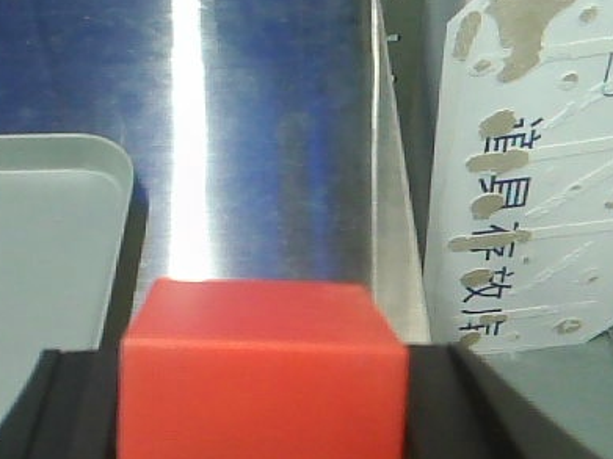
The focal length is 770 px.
Would the red block near x=262, y=430 be more than 4.1 centimetres from the camera in this shot?
yes
From the camera's point of view, is the steel table near x=221, y=60 or the white worn label plate near x=580, y=154 farther away? Use a full sentence.
Of the white worn label plate near x=580, y=154 and the steel table near x=221, y=60, the camera is farther from the white worn label plate.
i need the depth for pixel x=378, y=152
Use a full sentence.
From the viewpoint of this photo, pixel x=378, y=152 is 38 centimetres away.
Estimate the camera's range to pixel x=80, y=368. Use a full sentence.
In this image, the depth of pixel x=80, y=368 is roughly 10 centimetres.
Tell me how much more distant pixel x=447, y=199 is than pixel x=228, y=180. Use a full sentence.
The distance from the camera to pixel x=447, y=199 minus the distance to pixel x=228, y=180 comes out to 60 centimetres.
